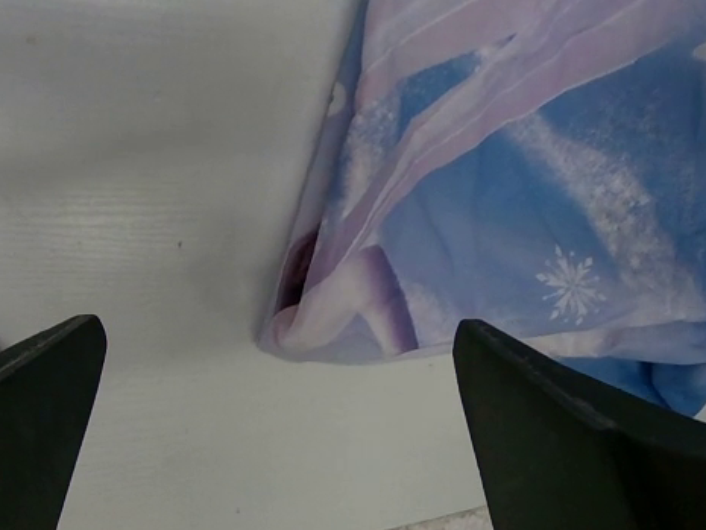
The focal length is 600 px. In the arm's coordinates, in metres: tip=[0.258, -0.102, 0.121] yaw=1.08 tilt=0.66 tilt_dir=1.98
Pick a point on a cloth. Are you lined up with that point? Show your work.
Cloth: pixel (554, 160)
Spot straight below the gripper: (174, 216)
Gap right in the picture ~ 0.177 m
Gap up in the picture ~ 0.012 m
Picture right, in the arm's axes = (cos(yaw), sin(yaw)) = (cos(1.08), sin(1.08)) = (0.471, 0.882)
Picture up, in the arm's axes = (-sin(yaw), cos(yaw)) = (-0.882, 0.471)
Move = gap right * picture right + gap up * picture up = 0.177 * (0.471, 0.882) + 0.012 * (-0.882, 0.471) = (0.073, 0.162) m
New position = tip + move = (0.258, -0.102) + (0.073, 0.162) = (0.331, 0.060) m
Length of the move = sqrt(0.073**2 + 0.162**2) = 0.178 m
Lined up (within 0.02 m)? 0.178 >= 0.02, so no
